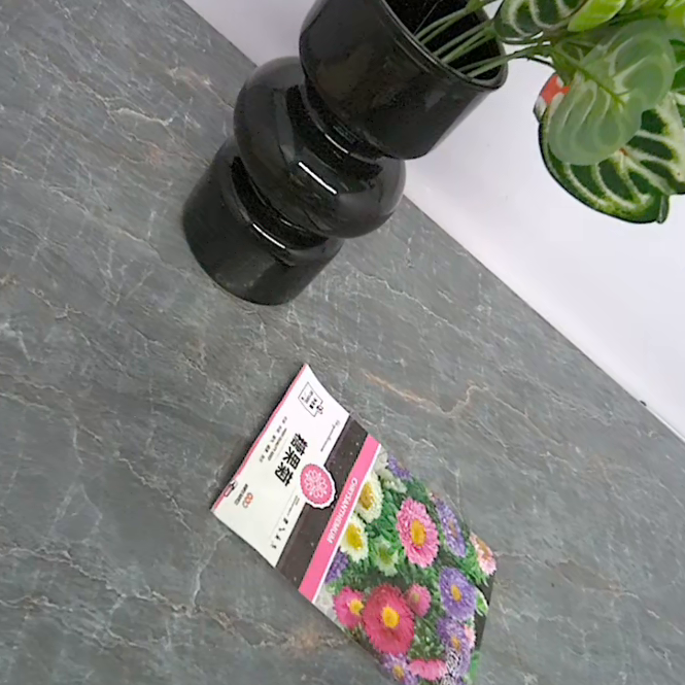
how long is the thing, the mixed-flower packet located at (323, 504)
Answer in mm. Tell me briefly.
Tip to tip, the mixed-flower packet located at (323, 504) measures about 170 millimetres.
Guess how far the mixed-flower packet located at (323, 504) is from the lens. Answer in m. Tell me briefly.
The mixed-flower packet located at (323, 504) has a depth from the camera of 0.385 metres.
